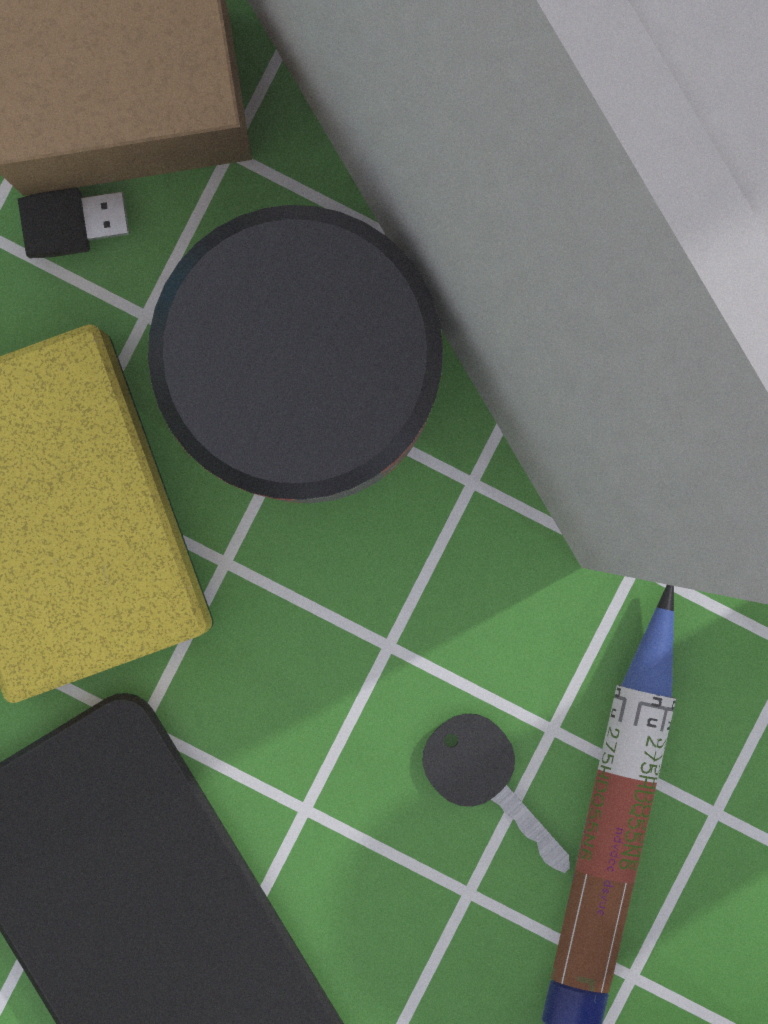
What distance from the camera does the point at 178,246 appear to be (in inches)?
33.46

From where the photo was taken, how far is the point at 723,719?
33.43 inches

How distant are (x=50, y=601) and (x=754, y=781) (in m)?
0.208

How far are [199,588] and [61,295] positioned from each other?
94mm

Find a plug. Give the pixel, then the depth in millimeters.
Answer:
(69,221), 840 millimeters

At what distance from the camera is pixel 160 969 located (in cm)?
84.0

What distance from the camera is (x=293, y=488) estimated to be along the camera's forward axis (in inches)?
29.16

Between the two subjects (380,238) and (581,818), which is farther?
(581,818)

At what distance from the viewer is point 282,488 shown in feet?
2.431

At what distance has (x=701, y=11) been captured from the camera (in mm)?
320

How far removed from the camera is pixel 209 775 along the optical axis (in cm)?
84.9

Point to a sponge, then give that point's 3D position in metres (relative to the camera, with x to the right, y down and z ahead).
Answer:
(83, 522), at (-0.082, 0.003, 0.810)

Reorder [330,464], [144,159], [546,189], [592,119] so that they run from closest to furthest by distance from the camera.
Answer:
[592,119] → [546,189] → [330,464] → [144,159]

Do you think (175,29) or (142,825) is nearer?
(175,29)

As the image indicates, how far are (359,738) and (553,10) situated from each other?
54.3cm

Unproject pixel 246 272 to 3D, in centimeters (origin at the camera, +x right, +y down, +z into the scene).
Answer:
(-3.4, -6.0, 74.0)

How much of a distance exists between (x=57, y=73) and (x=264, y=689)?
7.39 inches

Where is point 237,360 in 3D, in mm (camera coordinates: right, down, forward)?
(-37, -38, 740)

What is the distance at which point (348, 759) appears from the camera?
0.849 metres
